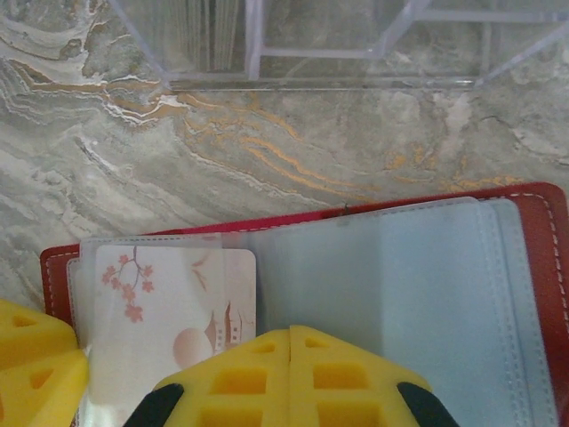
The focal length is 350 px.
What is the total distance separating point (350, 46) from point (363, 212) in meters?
0.047

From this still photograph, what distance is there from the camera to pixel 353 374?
2.80 inches

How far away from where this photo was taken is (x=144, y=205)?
11.4 centimetres

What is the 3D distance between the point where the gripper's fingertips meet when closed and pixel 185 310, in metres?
0.031

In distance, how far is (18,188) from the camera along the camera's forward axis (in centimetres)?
12.8

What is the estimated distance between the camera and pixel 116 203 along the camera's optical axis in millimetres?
117

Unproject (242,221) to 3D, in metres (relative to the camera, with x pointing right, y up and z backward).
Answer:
(-0.013, -0.002, -0.105)

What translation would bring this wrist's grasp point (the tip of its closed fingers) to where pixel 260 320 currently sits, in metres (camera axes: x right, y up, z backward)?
(-0.008, 0.005, -0.004)

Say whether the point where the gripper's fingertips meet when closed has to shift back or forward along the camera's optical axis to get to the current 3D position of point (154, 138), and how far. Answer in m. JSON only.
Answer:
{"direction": "forward", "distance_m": 0.020}

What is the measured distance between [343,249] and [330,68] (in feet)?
0.168

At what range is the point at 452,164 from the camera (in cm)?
9.0

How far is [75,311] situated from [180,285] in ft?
0.147

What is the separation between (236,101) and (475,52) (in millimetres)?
67

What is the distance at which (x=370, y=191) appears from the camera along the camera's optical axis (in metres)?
0.096

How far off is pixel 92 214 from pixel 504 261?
12.5 cm

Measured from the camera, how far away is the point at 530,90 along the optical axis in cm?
8.6

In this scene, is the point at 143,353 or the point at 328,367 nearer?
the point at 328,367

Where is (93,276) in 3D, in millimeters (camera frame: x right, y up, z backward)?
(-62, -20, -111)

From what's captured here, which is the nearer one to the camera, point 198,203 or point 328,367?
point 328,367

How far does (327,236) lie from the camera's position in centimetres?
9.4

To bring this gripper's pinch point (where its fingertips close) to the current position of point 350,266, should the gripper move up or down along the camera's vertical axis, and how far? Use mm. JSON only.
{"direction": "up", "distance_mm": 22}

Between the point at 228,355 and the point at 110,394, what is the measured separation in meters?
0.056

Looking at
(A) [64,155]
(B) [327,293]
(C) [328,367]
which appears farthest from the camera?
(A) [64,155]

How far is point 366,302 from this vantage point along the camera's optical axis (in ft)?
0.294

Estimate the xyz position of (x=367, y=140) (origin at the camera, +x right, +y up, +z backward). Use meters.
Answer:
(0.023, 0.020, -0.096)

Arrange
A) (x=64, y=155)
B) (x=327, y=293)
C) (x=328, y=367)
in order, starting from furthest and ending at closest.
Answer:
(x=64, y=155) → (x=327, y=293) → (x=328, y=367)

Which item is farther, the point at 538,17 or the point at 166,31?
the point at 166,31
